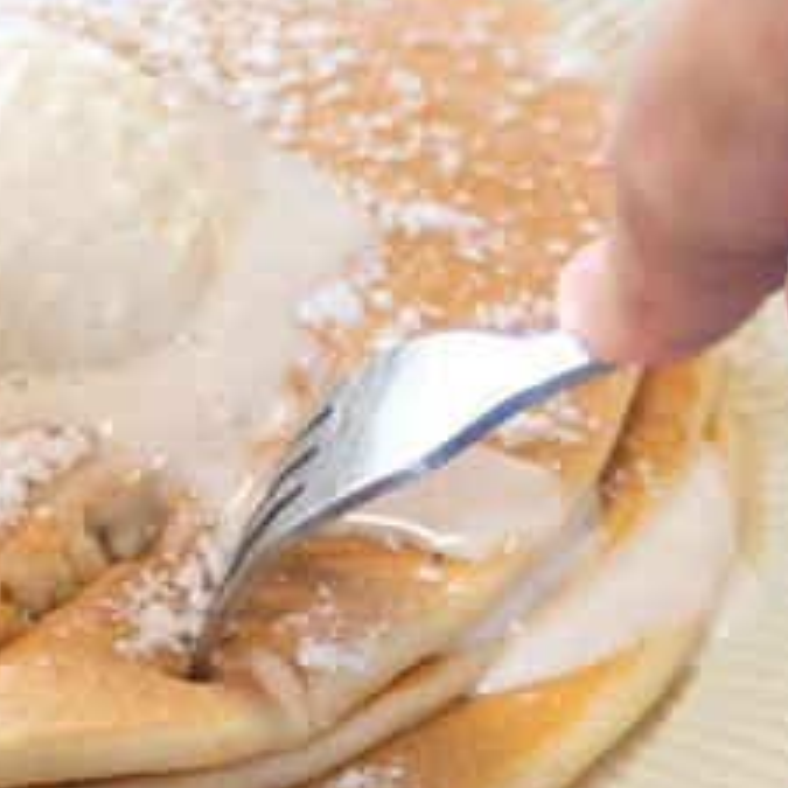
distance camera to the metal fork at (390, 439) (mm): 395
